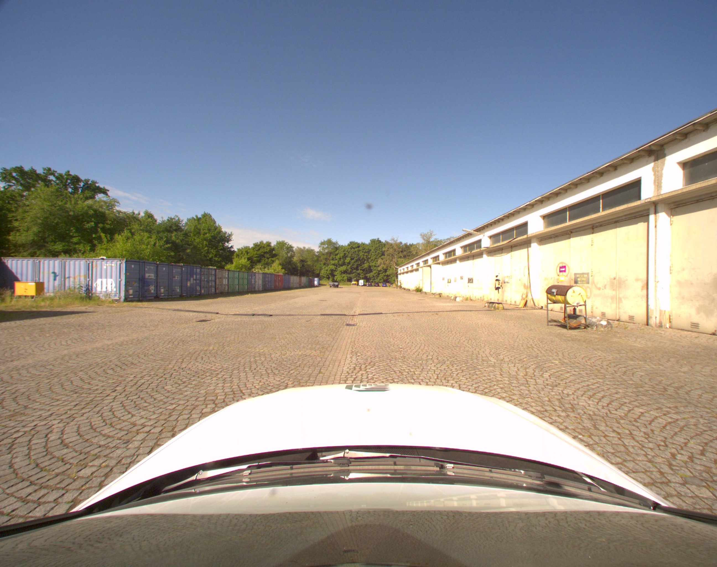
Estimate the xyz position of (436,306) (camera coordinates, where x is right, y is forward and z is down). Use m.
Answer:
(4.42, 16.35, 1.47)

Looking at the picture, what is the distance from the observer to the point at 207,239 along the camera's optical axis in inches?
2187

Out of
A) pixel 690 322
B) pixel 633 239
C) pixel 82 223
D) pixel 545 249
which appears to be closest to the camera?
pixel 690 322

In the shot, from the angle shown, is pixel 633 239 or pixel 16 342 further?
pixel 633 239

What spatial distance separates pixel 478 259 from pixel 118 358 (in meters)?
22.3

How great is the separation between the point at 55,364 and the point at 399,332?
7562 mm

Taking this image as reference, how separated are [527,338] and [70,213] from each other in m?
47.5

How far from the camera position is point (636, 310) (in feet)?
29.6

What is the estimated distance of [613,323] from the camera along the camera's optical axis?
30.5 feet

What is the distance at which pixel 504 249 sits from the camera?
17.6 meters

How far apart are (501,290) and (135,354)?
18.8 meters

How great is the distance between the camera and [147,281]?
17.6m

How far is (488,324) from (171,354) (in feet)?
29.7

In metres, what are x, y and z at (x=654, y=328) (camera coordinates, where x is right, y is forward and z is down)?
(8.73, 8.05, 1.37)

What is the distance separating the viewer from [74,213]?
3309 cm

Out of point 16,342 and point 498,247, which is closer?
point 16,342

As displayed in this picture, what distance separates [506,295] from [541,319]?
7643 mm

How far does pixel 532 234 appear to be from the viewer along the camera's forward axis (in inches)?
549

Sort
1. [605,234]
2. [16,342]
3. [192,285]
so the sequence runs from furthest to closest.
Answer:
[192,285], [605,234], [16,342]

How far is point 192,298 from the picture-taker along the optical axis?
71.1 feet

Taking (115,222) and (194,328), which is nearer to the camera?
(194,328)

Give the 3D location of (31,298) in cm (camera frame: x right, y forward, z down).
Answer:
(-1787, 1442, 90)

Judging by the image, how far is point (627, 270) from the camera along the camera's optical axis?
9.31 m
